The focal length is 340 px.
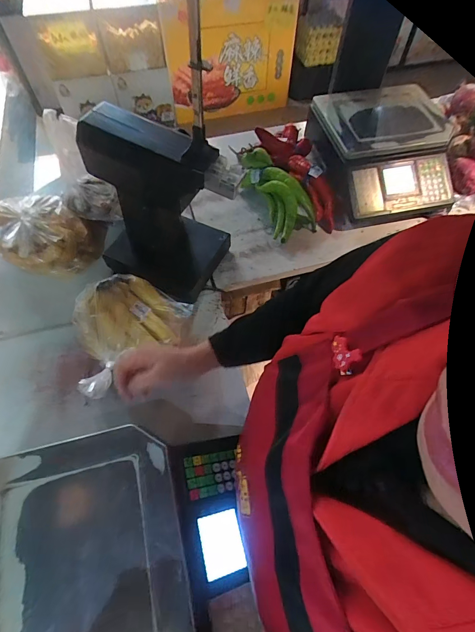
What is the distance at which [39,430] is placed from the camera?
71.4 centimetres

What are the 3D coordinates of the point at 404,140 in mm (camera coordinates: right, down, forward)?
(433, -454, 882)

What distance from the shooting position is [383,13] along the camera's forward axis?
0.877 m

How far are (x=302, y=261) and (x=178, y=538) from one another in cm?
67.5

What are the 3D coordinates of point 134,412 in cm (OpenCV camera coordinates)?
(-21.2, 19.8, 70.1)

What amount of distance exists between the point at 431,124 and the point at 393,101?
12.2cm

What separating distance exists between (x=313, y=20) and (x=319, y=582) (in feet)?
7.167

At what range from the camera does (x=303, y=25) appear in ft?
5.541

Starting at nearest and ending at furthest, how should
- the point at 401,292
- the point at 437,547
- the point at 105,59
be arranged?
the point at 437,547 < the point at 401,292 < the point at 105,59

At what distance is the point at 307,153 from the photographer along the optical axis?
39.82 inches

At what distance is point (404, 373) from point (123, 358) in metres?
0.360

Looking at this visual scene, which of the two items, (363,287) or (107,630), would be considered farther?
(107,630)

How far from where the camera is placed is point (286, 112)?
2.082m

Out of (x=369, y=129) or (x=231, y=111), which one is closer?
(x=369, y=129)

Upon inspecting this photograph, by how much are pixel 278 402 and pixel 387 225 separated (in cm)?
77.5

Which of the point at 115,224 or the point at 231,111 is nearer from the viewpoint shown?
the point at 115,224

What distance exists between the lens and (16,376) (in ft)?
2.538

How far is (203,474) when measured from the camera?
58.5cm

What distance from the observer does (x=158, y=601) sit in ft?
1.486

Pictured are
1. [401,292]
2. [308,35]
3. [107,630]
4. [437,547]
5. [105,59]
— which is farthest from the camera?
[105,59]

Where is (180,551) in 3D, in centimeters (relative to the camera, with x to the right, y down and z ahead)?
(-8.1, 33.5, 48.5)

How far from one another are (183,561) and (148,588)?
53 mm

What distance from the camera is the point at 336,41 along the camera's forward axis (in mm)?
1755
